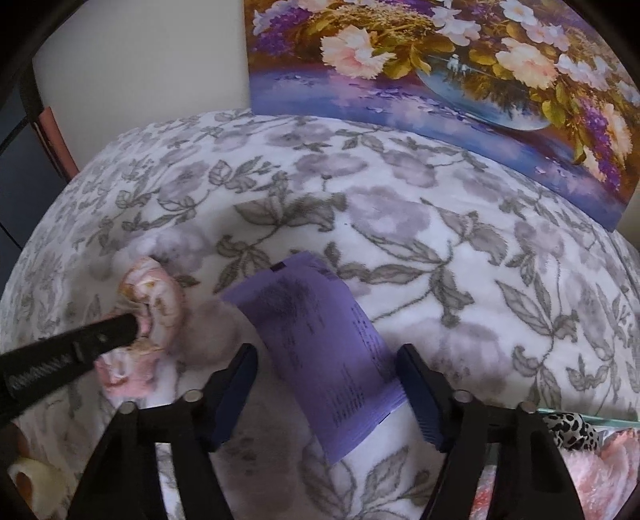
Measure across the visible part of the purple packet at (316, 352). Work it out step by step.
Real size ≈ 4.7 cm
Endpoints: (281, 376), (368, 319)
Size in pixels = sqrt((368 - 281)^2 + (376 - 319)^2) = 104 px
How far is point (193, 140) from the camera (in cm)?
27.3
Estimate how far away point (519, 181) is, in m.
0.20
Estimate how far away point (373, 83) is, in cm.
21.7
